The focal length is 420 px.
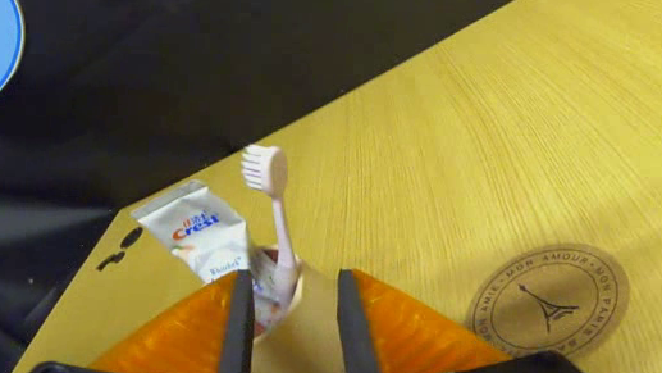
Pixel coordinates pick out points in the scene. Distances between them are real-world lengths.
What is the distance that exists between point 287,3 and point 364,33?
0.11 meters

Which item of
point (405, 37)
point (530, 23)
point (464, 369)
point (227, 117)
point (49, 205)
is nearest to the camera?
point (464, 369)

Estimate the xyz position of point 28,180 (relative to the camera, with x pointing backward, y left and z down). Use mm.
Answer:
(-629, 560, 20)

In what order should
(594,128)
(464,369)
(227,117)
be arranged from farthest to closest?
(227,117)
(594,128)
(464,369)

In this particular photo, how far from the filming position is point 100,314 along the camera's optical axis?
1.770 feet

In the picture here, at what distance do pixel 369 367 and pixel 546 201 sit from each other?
0.21 m

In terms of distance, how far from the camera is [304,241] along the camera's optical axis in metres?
0.39

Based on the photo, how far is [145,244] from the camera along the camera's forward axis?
0.62 metres

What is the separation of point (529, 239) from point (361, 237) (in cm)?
14.4

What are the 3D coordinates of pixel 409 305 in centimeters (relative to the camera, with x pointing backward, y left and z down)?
(-12.6, -2.5, 4.4)

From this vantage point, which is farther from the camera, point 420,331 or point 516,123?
point 516,123

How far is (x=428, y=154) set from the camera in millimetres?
374

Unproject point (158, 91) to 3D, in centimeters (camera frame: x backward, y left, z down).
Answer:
(-52.6, 24.2, -14.4)

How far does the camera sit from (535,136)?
0.30 metres

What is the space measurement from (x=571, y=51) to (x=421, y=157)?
0.618 feet

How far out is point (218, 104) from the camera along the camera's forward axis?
56.1cm

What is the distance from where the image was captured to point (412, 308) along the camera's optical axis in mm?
125

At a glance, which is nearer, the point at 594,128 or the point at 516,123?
the point at 594,128

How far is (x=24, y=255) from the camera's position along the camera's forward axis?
0.76m

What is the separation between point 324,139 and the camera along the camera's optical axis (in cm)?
52.0

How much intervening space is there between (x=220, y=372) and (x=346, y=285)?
2.30 inches

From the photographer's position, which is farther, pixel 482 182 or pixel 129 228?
pixel 129 228

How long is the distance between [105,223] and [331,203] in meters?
0.57
